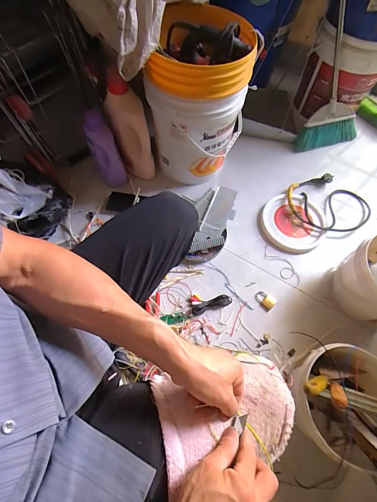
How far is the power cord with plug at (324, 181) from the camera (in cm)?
100.4
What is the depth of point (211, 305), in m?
0.809
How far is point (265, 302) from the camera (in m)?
0.830
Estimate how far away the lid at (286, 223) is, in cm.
97.8
